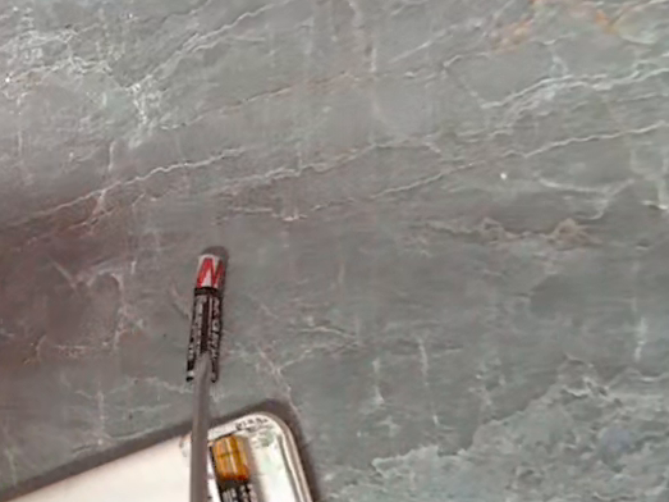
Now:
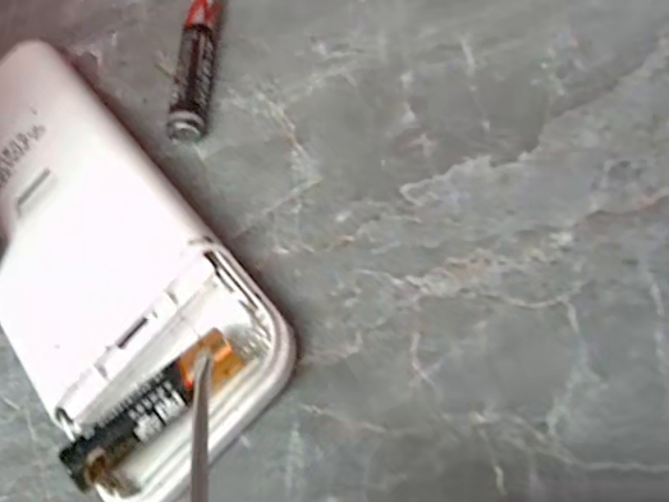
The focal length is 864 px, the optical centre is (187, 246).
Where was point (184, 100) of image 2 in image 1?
[198, 344]
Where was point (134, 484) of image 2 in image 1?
out of view
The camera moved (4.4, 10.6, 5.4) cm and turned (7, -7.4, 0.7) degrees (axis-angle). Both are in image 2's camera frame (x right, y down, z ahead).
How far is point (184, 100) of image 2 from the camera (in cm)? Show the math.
Match in image 1: (198, 344)
Lens distortion: small, but non-square pixels can throw off triangulation
Estimated depth ~ 22.7 cm
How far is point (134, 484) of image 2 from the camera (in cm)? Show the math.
Match in image 1: out of view, so can't triangulate
Estimated depth ~ 19.0 cm
